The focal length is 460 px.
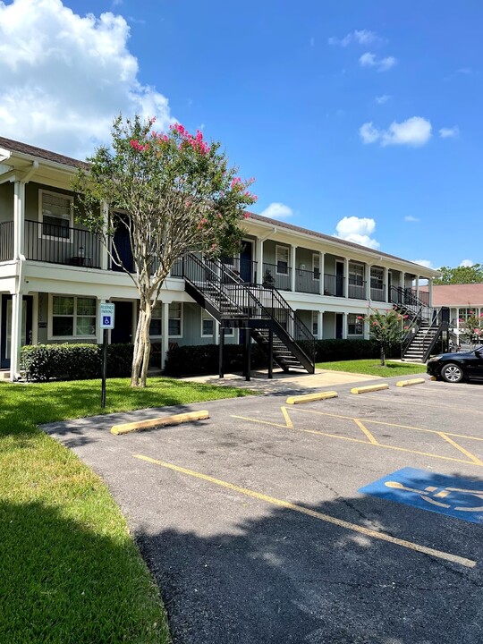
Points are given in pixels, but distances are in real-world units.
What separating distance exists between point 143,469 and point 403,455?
3647 mm

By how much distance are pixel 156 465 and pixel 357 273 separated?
2694 centimetres

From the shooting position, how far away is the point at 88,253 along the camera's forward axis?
50.4 feet

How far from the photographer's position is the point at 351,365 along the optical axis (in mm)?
21156

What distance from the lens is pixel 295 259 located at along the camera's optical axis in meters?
25.1

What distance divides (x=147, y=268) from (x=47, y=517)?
342 inches

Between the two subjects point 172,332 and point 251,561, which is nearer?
point 251,561

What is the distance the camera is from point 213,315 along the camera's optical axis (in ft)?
53.3

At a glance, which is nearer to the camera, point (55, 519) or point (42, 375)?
point (55, 519)

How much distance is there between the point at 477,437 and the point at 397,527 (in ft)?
14.6

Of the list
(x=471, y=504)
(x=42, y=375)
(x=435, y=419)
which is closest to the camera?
(x=471, y=504)

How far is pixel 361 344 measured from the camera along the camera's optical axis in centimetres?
2547

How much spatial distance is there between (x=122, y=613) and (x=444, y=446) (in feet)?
19.0

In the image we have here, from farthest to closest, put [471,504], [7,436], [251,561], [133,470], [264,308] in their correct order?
[264,308], [7,436], [133,470], [471,504], [251,561]

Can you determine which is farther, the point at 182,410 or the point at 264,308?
the point at 264,308

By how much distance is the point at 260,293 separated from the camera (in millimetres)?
18172

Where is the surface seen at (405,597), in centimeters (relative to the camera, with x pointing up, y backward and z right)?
(-186, -309, 111)

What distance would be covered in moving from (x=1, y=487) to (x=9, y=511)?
0.65 metres

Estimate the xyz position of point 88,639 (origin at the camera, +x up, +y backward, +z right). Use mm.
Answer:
(-1788, -2574, -858)

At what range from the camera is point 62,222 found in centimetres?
1496

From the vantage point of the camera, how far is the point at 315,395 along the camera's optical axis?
11719 mm

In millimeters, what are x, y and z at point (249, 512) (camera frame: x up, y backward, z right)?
(-1845, -4422, 82)

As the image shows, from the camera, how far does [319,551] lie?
372 centimetres
